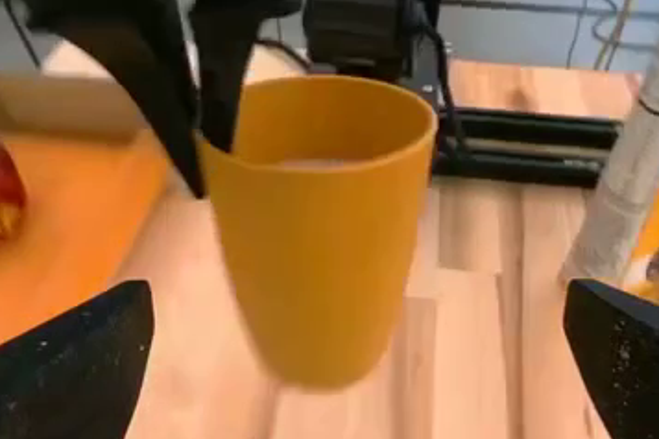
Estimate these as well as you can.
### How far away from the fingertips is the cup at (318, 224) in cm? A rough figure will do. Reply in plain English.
Right now, the cup at (318, 224) is 7 centimetres from the gripper tips.

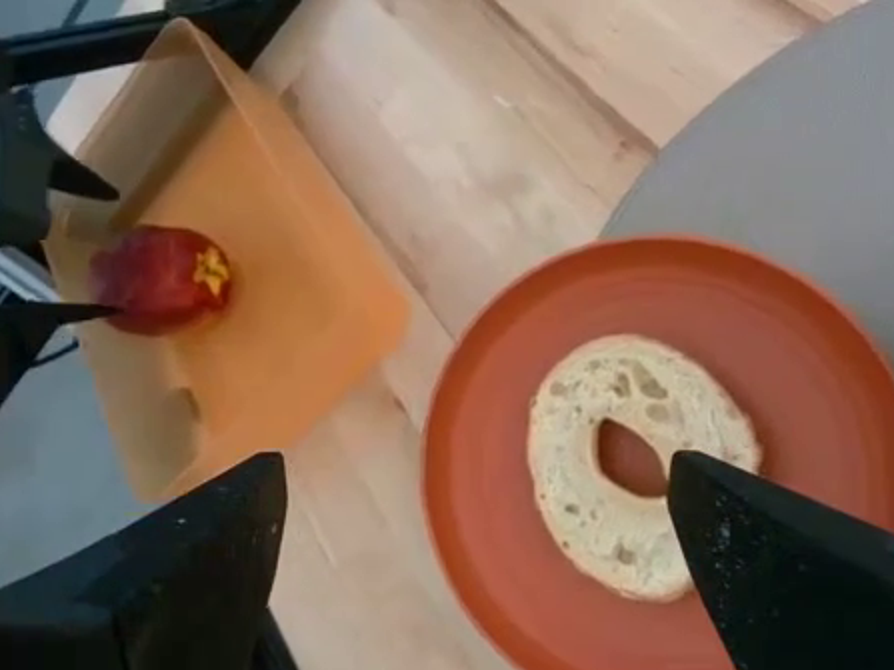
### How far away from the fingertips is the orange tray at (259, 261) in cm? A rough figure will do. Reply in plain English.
Right now, the orange tray at (259, 261) is 36 centimetres from the gripper tips.

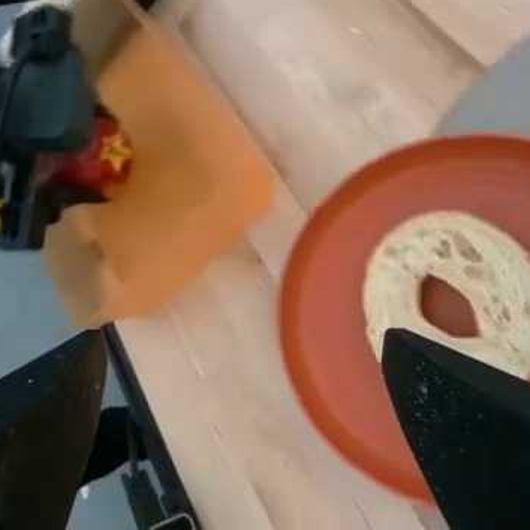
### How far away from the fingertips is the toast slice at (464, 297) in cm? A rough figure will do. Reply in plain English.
Right now, the toast slice at (464, 297) is 20 centimetres from the gripper tips.

